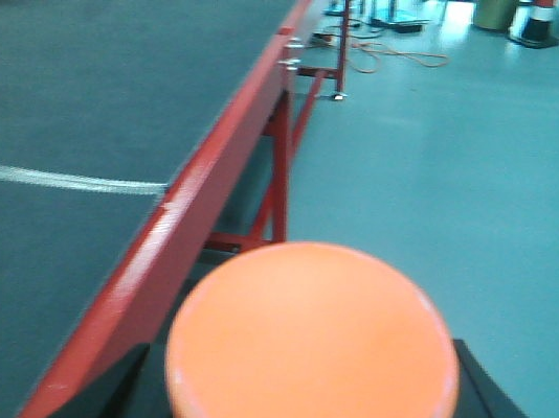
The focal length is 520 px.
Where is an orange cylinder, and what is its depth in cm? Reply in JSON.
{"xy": [312, 377], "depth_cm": 8.0}
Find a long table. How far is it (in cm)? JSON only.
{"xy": [195, 226], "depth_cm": 66.9}
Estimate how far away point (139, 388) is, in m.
0.098
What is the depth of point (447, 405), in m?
0.079
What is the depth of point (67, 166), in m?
0.733
